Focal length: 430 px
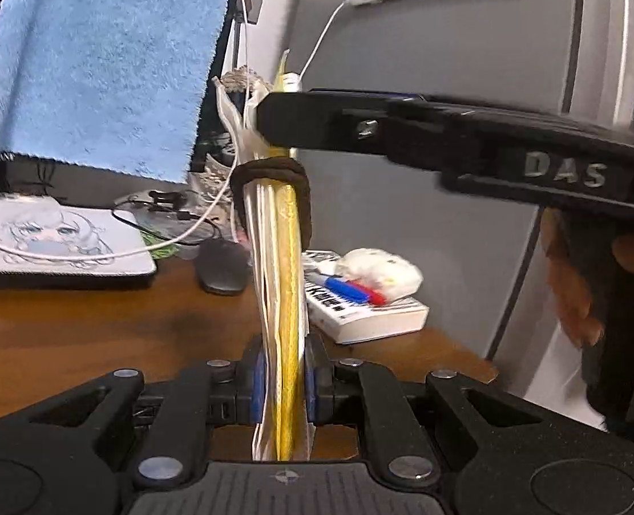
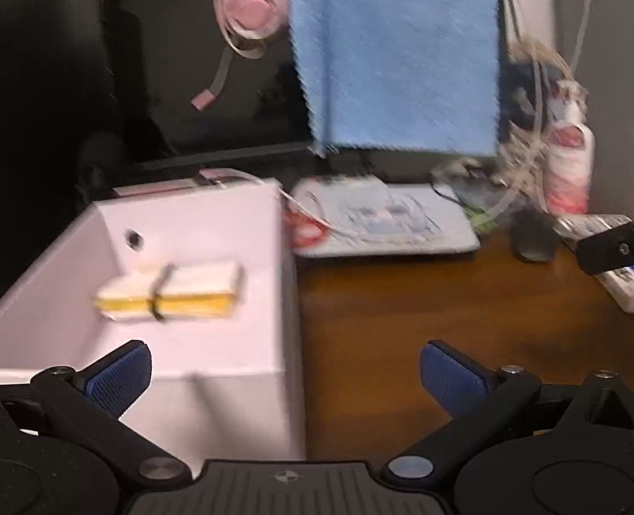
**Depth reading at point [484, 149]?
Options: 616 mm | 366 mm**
616 mm

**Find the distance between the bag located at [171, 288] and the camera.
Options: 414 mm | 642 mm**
414 mm

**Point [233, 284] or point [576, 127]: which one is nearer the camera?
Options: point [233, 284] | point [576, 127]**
point [233, 284]

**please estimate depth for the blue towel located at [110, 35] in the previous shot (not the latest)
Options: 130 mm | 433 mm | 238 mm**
433 mm

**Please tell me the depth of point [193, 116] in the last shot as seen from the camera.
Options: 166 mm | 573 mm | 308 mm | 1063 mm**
573 mm

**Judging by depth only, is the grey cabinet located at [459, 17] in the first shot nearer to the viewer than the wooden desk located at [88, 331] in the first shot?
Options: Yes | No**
No

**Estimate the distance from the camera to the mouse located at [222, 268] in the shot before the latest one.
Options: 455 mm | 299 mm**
455 mm

